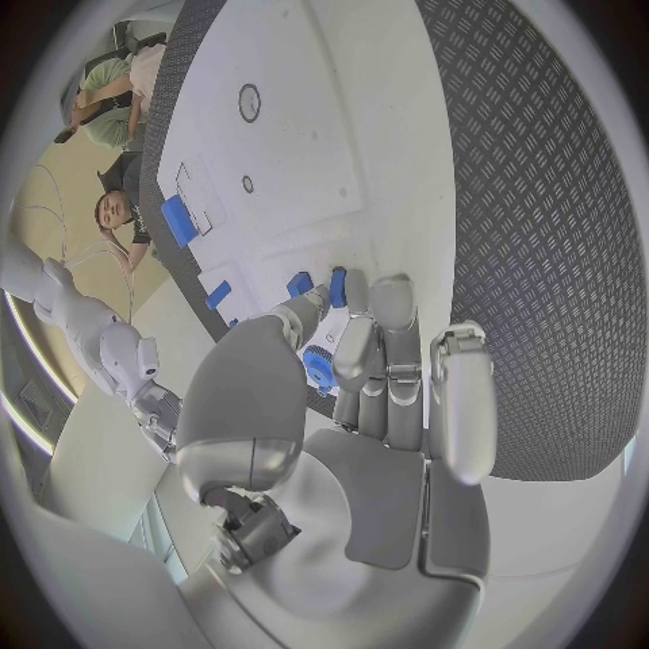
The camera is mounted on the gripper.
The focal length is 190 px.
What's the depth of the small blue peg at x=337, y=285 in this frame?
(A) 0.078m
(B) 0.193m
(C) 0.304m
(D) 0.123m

D

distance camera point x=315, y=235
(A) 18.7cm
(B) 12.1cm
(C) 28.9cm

B

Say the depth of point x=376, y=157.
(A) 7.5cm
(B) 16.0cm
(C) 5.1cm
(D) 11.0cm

A

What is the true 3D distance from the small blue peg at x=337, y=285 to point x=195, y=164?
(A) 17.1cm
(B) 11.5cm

A

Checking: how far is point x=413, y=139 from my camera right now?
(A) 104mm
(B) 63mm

B

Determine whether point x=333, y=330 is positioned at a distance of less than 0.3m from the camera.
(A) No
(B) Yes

B

